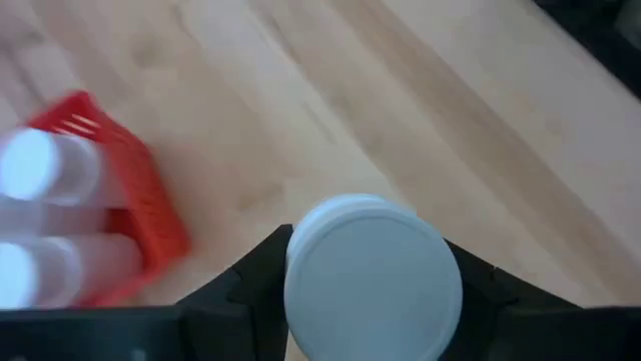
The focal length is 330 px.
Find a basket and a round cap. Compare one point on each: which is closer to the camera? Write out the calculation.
Basket: at (81, 124), depth: about 18.4 cm
Round cap: at (375, 289), depth: about 6.6 cm
Depths: 6.6 < 18.4
Closer to the camera: round cap
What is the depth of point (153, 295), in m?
0.227
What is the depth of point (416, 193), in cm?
21.6
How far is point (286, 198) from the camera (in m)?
0.225
